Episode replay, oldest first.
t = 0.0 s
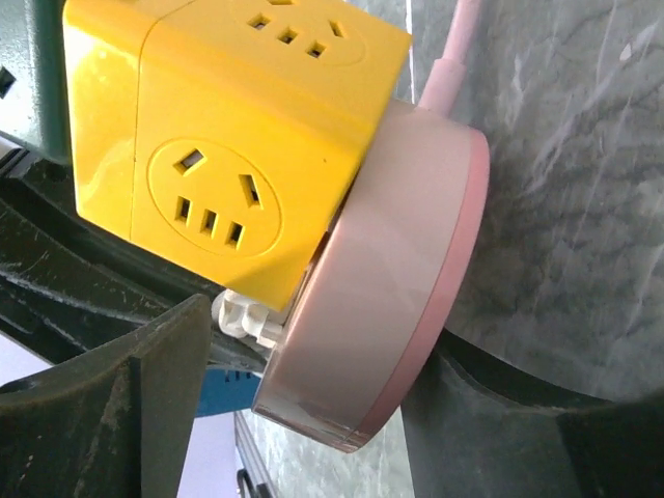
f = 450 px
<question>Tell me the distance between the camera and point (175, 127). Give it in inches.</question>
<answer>About 3.5 inches.</answer>
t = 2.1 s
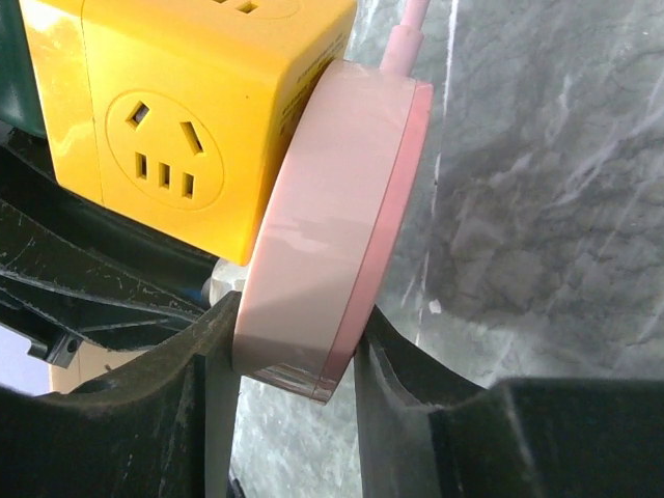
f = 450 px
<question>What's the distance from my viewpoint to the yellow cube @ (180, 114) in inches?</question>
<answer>The yellow cube @ (180, 114) sits about 3.6 inches away.</answer>
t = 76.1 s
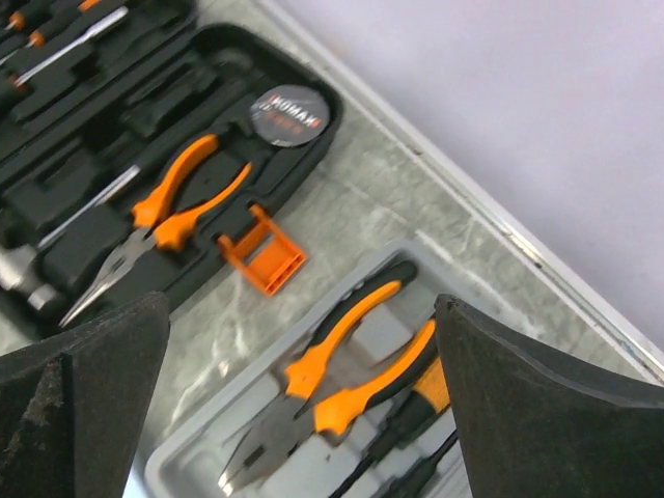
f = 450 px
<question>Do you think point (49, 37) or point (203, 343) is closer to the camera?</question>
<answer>That's point (203, 343).</answer>
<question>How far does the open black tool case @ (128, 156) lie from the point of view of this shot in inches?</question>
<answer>The depth is 12.2 inches.</answer>
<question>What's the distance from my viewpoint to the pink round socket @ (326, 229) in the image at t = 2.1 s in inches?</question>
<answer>3.8 inches from the camera.</answer>
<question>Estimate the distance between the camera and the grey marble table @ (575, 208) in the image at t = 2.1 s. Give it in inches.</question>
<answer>It's 5.1 inches away.</answer>
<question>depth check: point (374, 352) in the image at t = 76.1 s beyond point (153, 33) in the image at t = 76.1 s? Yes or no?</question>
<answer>No</answer>
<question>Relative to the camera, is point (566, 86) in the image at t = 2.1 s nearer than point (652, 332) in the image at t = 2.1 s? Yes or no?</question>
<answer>No</answer>
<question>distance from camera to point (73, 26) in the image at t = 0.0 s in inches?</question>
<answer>I'd say 3.3 inches.</answer>
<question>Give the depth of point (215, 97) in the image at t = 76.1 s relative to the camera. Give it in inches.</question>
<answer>That's 12.9 inches.</answer>
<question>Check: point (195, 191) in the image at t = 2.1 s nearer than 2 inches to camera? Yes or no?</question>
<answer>No</answer>
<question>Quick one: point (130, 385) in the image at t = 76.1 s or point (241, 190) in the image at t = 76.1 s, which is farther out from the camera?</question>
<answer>point (241, 190) in the image at t = 76.1 s</answer>
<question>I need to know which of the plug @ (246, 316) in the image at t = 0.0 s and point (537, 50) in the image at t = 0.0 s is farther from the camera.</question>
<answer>The plug @ (246, 316) in the image at t = 0.0 s is farther.</answer>
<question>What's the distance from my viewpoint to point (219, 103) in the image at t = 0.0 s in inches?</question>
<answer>I'd say 3.3 inches.</answer>
